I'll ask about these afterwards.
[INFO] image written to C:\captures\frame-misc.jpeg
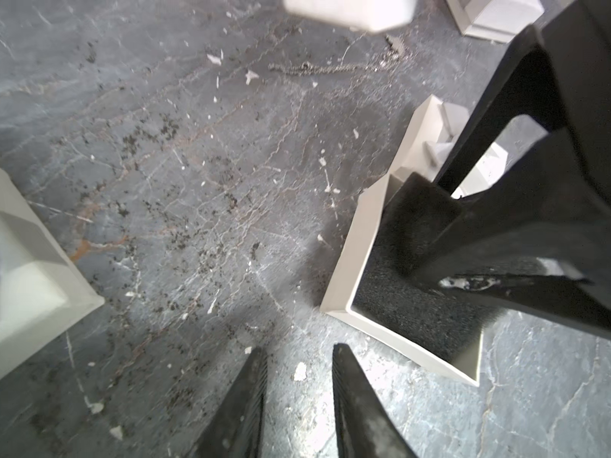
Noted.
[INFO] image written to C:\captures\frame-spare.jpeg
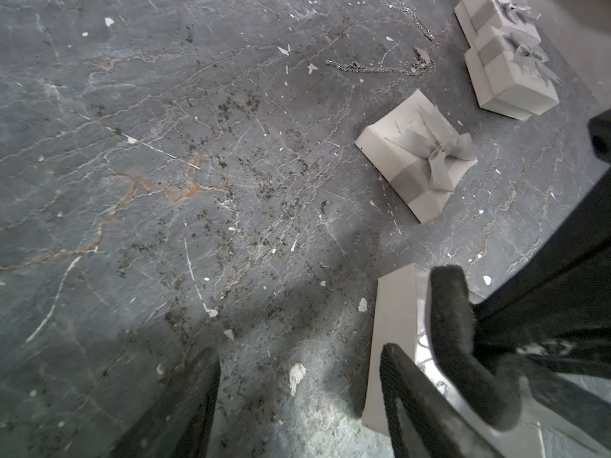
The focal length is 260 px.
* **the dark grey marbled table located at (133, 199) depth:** 0.12 m
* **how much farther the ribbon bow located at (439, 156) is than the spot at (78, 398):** 0.08 m
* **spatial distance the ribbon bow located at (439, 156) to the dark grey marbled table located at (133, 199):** 0.19 m
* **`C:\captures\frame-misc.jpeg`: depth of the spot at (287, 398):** 0.12 m
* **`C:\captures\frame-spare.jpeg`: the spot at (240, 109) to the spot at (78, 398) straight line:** 0.15 m
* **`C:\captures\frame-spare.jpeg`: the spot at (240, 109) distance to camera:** 0.16 m
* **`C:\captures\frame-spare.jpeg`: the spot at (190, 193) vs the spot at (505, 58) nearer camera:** The spot at (190, 193)
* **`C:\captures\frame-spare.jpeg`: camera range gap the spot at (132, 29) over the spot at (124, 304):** 0.04 m
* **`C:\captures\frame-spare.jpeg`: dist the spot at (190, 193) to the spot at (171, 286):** 0.05 m
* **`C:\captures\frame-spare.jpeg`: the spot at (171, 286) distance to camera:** 0.12 m
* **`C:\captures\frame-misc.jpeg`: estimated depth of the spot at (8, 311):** 0.07 m
